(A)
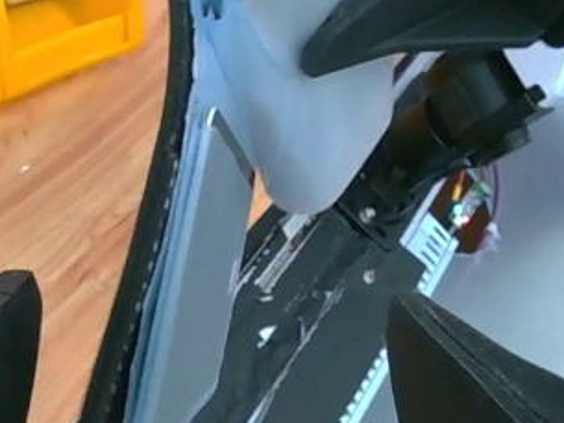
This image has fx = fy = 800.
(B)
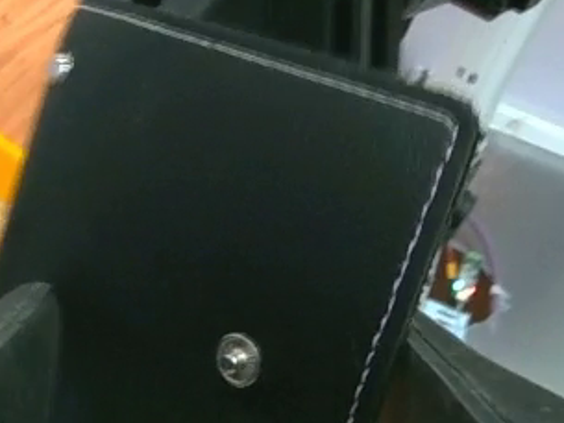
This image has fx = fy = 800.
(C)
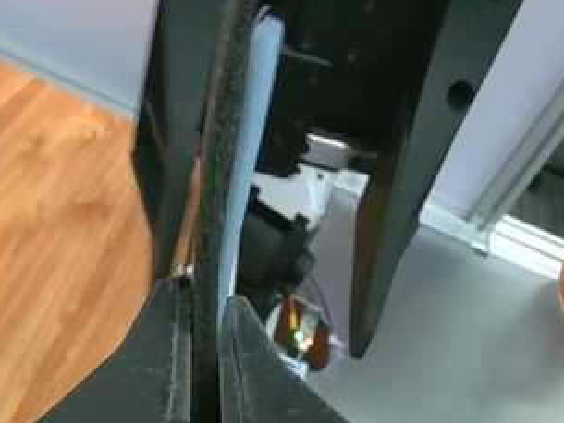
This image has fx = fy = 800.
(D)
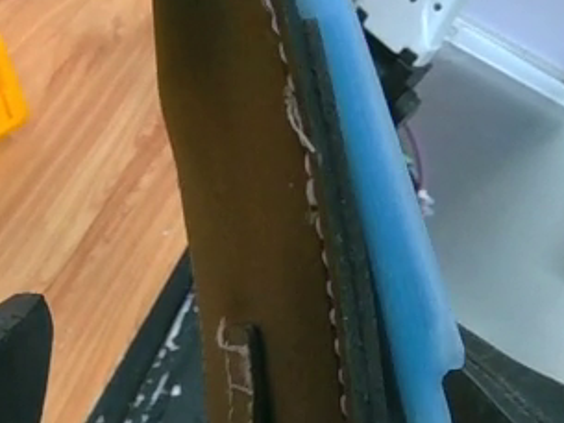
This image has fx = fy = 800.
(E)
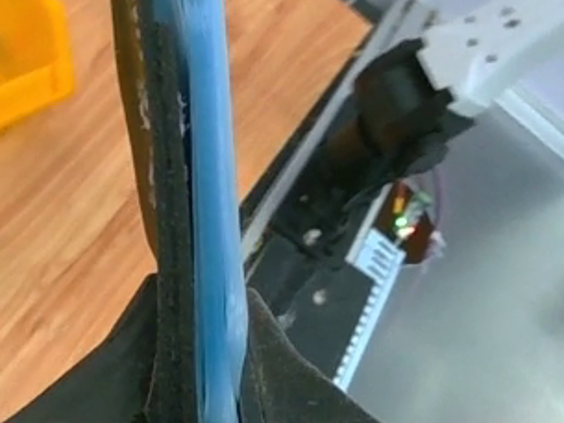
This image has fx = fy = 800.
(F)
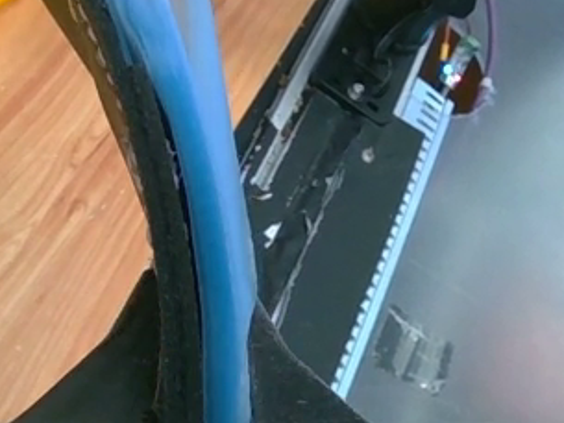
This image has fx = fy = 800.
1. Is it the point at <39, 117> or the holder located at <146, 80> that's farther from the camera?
The point at <39, 117> is the more distant one.
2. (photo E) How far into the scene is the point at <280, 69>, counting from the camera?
Somewhere near 74.3 cm.
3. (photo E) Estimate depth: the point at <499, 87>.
Approximately 58.5 cm.
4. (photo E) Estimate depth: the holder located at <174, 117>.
Around 9.3 cm.
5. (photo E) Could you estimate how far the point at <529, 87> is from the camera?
Its depth is about 93.2 cm.
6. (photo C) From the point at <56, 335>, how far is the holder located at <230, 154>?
approx 58.1 cm
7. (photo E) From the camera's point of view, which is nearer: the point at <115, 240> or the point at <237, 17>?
The point at <115, 240>, by the look of it.
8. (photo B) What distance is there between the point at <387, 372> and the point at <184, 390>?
Around 3.5 cm, point to point.
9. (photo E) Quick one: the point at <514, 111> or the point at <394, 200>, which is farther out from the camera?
the point at <514, 111>
